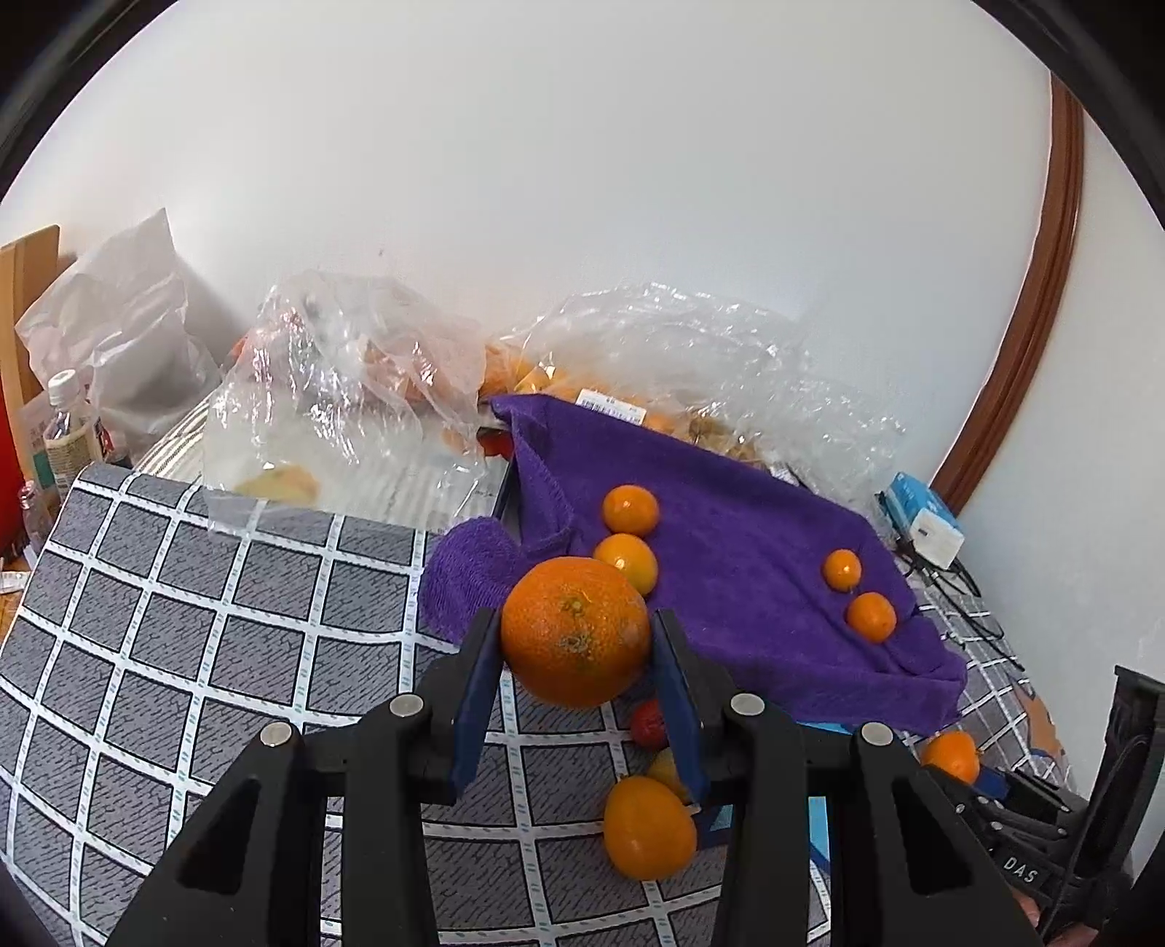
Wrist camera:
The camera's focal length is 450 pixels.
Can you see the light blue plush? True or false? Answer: false
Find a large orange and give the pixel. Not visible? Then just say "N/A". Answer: (x=576, y=631)
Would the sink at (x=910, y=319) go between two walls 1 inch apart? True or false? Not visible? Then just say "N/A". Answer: N/A
